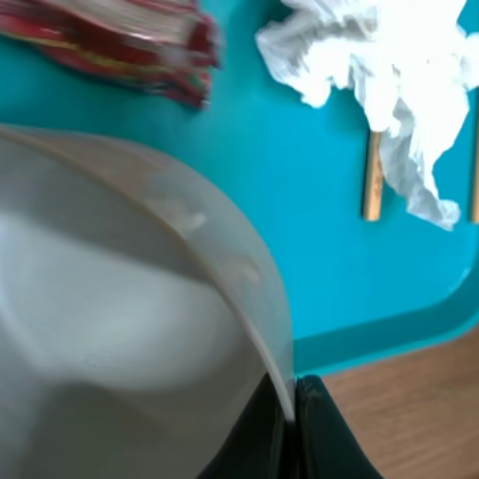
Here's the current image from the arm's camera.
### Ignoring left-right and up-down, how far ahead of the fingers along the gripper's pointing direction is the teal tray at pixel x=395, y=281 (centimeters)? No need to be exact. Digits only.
12

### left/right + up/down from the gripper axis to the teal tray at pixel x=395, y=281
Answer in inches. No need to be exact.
right: 2, then down: 2

